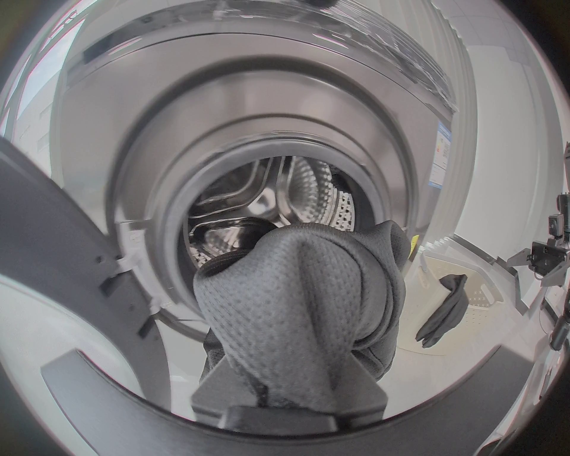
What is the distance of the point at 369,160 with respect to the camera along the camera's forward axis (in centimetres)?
15.6

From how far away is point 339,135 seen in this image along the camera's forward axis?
0.137 meters

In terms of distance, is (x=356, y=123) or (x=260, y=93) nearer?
(x=260, y=93)

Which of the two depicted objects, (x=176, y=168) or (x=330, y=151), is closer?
(x=176, y=168)

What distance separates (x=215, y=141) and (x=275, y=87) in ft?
0.230

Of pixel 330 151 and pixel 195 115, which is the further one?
pixel 330 151

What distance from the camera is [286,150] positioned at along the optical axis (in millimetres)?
130

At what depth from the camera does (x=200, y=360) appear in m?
0.259

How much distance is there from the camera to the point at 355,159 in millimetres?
150

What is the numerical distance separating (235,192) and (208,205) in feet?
0.296

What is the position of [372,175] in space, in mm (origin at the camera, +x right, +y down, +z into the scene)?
(105, -63, 164)

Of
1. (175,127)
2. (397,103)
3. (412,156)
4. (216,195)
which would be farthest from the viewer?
(216,195)

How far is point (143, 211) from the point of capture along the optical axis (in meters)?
0.122

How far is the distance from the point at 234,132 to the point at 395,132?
17.9 cm

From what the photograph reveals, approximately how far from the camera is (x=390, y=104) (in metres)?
0.121

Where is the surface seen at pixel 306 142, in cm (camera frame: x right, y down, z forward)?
(2.0, -7.9, 13.1)

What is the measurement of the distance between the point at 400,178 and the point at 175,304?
0.361m

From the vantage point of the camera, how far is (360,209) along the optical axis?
0.733 feet

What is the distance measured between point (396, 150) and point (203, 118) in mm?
212

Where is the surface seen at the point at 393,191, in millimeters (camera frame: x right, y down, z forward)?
(150, -50, 183)

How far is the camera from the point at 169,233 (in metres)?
0.135

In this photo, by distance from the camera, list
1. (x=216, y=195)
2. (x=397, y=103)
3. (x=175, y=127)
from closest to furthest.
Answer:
1. (x=175, y=127)
2. (x=397, y=103)
3. (x=216, y=195)

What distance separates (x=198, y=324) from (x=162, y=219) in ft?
0.622
